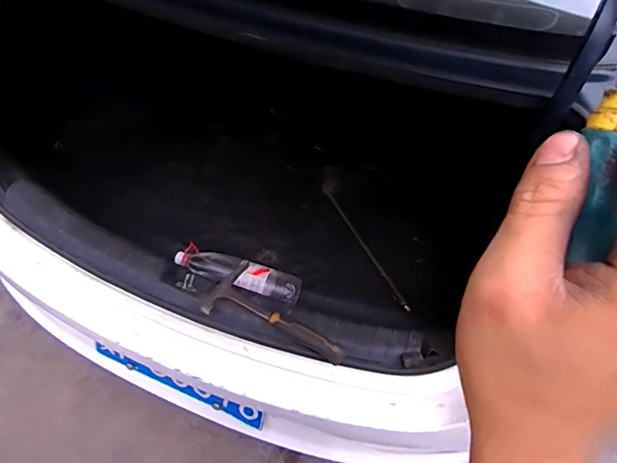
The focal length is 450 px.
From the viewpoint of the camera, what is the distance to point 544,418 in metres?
0.150

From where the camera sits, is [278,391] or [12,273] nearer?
[278,391]

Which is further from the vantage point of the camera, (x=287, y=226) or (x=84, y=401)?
(x=84, y=401)

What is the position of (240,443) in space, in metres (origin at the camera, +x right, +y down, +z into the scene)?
(-0.215, 0.673, 1.443)

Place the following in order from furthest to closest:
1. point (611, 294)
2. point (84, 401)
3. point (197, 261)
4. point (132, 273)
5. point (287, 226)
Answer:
point (84, 401) → point (287, 226) → point (197, 261) → point (132, 273) → point (611, 294)

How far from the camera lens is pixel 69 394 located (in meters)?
1.489

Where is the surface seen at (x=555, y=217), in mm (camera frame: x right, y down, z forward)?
(85, -5, 155)

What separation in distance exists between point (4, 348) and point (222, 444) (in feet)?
2.832

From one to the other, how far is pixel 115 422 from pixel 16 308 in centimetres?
65.6

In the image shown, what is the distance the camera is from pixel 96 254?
970mm

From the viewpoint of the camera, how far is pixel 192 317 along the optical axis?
0.870m

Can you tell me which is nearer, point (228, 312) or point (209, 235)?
point (228, 312)

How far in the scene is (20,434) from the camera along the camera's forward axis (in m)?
1.414

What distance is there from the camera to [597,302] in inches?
5.37

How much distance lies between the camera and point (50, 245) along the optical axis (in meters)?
0.976

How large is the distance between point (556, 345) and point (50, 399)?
1705 millimetres

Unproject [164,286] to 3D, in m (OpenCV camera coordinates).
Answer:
(-0.295, 0.112, 0.926)

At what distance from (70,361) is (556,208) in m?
1.754

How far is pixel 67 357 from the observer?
158.7cm

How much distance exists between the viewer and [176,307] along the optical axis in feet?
2.947

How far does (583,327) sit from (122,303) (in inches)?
36.49

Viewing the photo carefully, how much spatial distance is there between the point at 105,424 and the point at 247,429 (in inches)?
24.94

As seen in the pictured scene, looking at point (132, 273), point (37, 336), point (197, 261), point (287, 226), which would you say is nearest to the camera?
point (132, 273)
